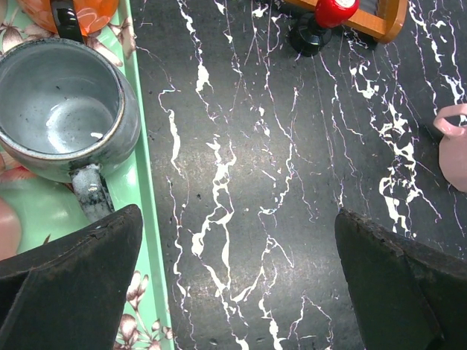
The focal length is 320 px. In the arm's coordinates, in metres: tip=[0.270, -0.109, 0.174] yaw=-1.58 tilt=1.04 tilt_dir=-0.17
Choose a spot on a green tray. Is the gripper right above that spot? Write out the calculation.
Green tray: at (41, 199)
Where the gripper would land: (194, 216)
Gap right in the image ≈ -0.129 m
Gap up in the image ≈ 0.014 m
Image right, in the arm's axes = (cos(yaw), sin(yaw)) = (cos(-1.58), sin(-1.58)) = (-0.009, -1.000)
Image up, in the arm's axes = (-sin(yaw), cos(yaw)) = (1.000, -0.009)
Move = gap right × image right + gap up × image up = -0.129 × (-0.009, -1.000) + 0.014 × (1.000, -0.009) = (0.015, 0.129) m
Goal = tip + move = (0.270, -0.109) + (0.015, 0.129) = (0.285, 0.020) m
Distance to move = √(0.015² + 0.129²) = 0.130 m
Lined up (within 0.02 m)? 0.130 ≥ 0.02, so no
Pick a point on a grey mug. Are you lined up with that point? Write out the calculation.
Grey mug: at (63, 117)
Where the gripper would land: (194, 216)
Gap right in the image ≈ -0.115 m
Gap up in the image ≈ 0.084 m
Image right, in the arm's axes = (cos(yaw), sin(yaw)) = (cos(-1.58), sin(-1.58)) = (-0.009, -1.000)
Image up, in the arm's axes = (-sin(yaw), cos(yaw)) = (1.000, -0.009)
Move = gap right × image right + gap up × image up = -0.115 × (-0.009, -1.000) + 0.084 × (1.000, -0.009) = (0.085, 0.114) m
Goal = tip + move = (0.270, -0.109) + (0.085, 0.114) = (0.355, 0.005) m
Distance to move = √(0.085² + 0.114²) = 0.142 m
Lined up (within 0.02 m)? 0.142 ≥ 0.02, so no
